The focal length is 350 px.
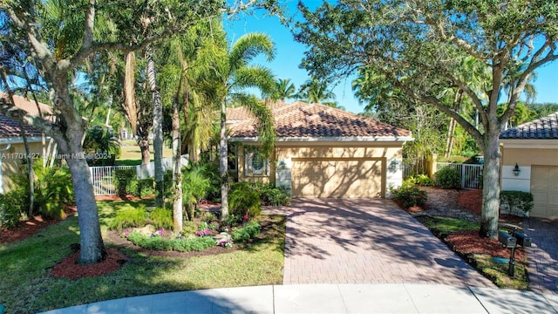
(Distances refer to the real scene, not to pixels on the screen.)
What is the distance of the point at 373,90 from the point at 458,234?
19.3 feet

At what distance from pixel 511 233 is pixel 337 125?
9345mm

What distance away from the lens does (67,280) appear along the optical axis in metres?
6.99

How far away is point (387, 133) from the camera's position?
1552 centimetres

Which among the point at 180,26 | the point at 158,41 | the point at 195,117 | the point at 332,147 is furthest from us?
the point at 332,147

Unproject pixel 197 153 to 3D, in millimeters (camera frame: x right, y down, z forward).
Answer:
(-3593, -173, 15211)

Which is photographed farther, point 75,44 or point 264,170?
point 264,170

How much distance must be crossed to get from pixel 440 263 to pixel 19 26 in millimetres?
10362

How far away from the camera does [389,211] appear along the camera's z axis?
13.5 metres

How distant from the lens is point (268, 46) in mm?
10547

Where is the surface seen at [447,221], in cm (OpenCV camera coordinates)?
(573, 221, 1172)

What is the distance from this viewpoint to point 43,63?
22.6ft

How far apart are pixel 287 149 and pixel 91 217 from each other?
30.9 feet

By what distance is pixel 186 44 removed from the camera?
9.69 meters

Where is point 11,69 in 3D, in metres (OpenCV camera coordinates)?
(-8.92, -2.93, 11.52)

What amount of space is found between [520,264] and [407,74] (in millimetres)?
5870

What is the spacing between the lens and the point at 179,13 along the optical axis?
24.4 ft

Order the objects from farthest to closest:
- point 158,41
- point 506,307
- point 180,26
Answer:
point 158,41 > point 180,26 > point 506,307

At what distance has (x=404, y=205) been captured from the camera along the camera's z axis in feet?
45.8

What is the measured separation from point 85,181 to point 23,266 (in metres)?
2.51

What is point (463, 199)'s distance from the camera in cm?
1502

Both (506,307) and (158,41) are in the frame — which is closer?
(506,307)

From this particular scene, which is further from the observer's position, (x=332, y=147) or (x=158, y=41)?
(x=332, y=147)
